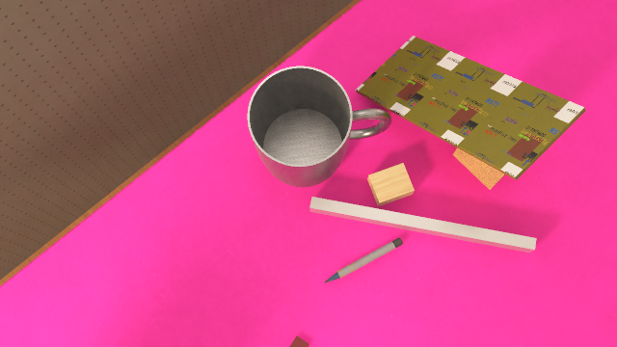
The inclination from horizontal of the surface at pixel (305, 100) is 85°.
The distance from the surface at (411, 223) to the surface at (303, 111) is 6in.
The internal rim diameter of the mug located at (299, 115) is 4in.
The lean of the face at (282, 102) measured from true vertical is 4°.
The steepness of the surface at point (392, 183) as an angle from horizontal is 0°.
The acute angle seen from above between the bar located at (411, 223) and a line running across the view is 11°.
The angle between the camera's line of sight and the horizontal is 77°.
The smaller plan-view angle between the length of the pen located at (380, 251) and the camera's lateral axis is 28°.
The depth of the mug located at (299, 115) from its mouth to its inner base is 4in.
